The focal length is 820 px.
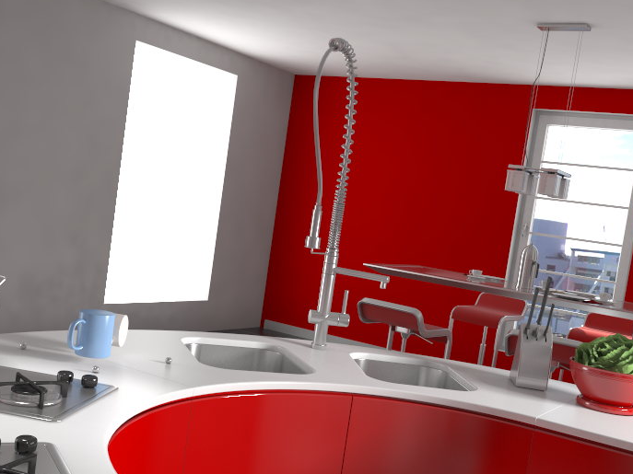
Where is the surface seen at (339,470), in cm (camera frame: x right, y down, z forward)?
(6, 60, 205)

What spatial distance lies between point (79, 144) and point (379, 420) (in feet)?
15.3

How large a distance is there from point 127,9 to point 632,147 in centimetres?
416

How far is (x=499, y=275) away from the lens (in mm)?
7096

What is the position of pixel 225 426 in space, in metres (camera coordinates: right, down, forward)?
(-0.21, 0.44, 1.88)

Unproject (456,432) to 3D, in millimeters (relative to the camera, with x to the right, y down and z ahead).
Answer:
(355, 495, 2048)

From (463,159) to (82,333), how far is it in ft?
19.2

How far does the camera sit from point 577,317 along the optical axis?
270 inches

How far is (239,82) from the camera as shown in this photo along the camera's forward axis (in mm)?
7608

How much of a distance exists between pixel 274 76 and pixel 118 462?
6.83 meters

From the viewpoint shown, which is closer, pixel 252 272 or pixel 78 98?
pixel 78 98

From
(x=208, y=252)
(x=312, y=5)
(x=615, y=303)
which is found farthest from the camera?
(x=208, y=252)

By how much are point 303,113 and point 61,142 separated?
2.90 m

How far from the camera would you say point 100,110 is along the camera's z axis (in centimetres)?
627

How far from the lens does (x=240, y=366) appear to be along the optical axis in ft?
8.08

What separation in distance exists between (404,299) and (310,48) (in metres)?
2.43

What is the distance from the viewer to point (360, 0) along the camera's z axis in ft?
16.7

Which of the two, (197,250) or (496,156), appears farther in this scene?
(197,250)

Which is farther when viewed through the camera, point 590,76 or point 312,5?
point 590,76

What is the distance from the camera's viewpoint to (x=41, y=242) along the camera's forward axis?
596 cm

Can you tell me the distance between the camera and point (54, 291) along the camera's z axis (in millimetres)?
6118

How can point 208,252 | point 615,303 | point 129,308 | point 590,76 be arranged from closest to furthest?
point 615,303, point 590,76, point 129,308, point 208,252

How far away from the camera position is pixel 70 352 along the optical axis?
1967 millimetres
